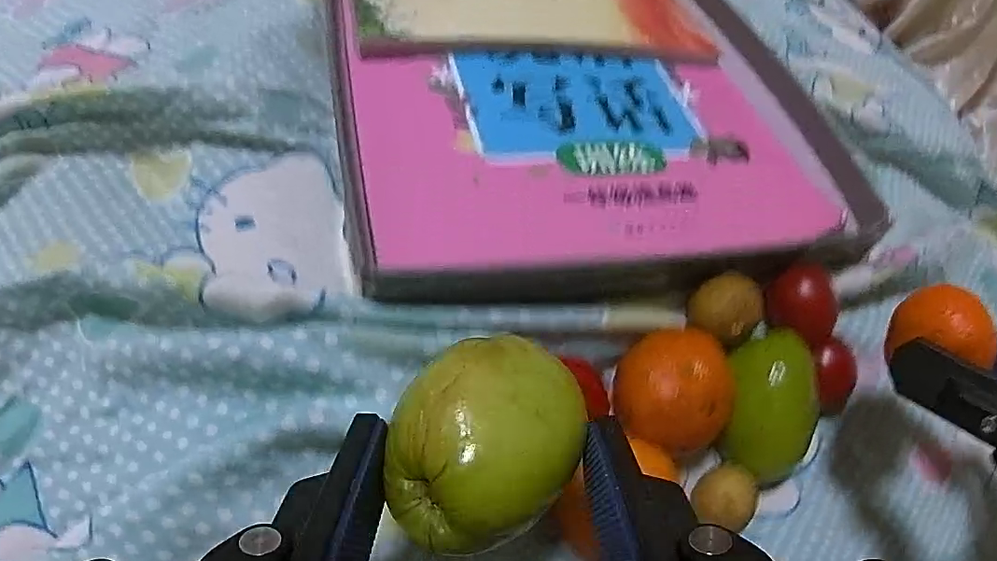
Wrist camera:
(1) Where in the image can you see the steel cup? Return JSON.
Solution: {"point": null}
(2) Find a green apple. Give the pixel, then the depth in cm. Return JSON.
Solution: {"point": [485, 443], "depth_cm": 10.0}
